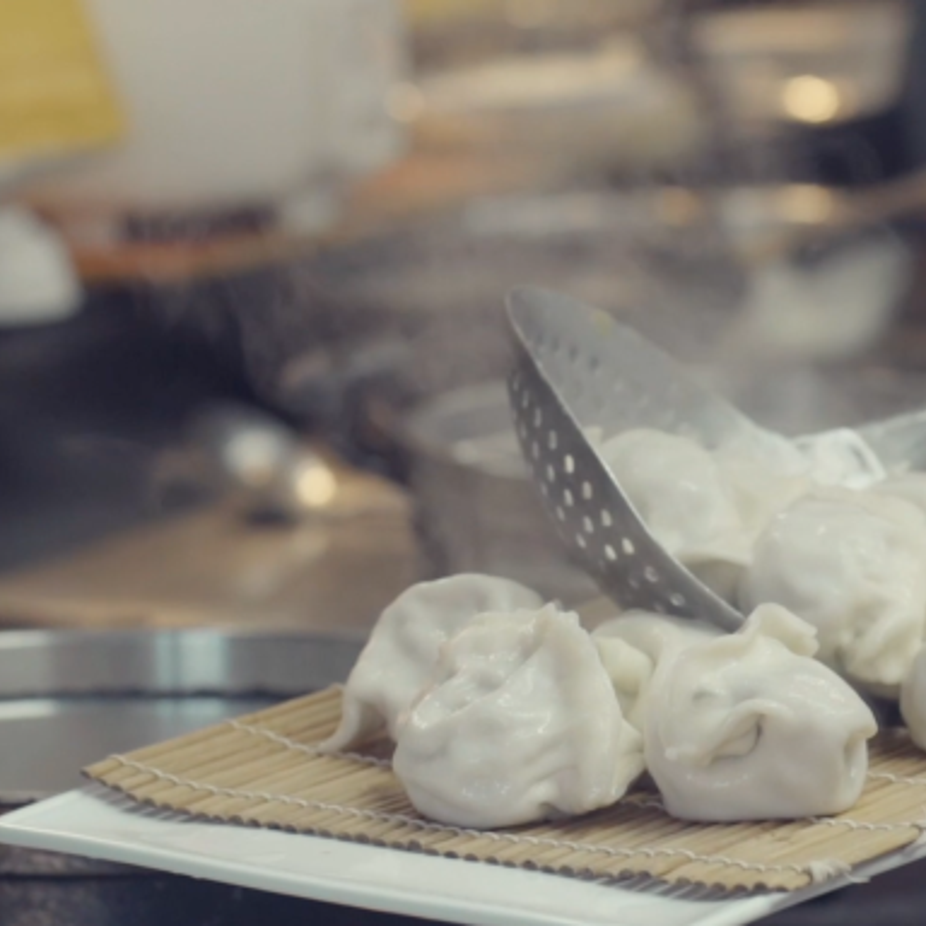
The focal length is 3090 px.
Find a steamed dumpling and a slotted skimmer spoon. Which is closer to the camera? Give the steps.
Steamed dumpling: at (517, 727), depth ≈ 83.2 cm
Slotted skimmer spoon: at (661, 396), depth ≈ 99.5 cm
Depths: 83.2 < 99.5
Closer to the camera: steamed dumpling
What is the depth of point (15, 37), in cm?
132.8
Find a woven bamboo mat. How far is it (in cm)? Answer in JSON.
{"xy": [625, 830], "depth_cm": 82.8}
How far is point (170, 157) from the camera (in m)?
1.45
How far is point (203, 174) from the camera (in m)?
1.47
